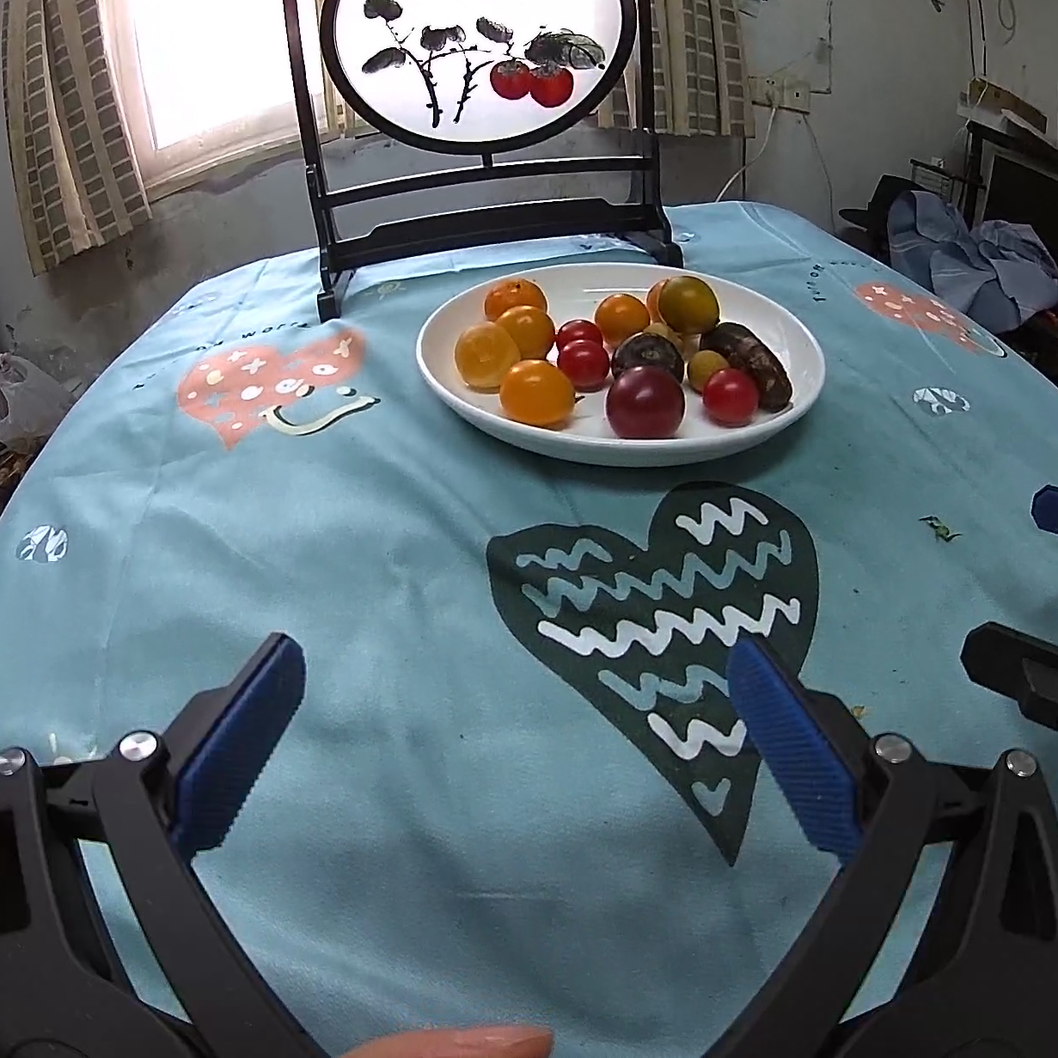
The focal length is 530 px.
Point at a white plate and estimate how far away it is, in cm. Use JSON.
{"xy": [578, 287], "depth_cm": 40.6}
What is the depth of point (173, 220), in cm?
89.9
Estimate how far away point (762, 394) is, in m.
0.263
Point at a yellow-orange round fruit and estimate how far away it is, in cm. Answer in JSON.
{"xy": [506, 296], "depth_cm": 35.6}
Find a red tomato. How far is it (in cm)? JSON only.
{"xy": [730, 392], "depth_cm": 25.9}
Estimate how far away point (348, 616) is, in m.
0.207
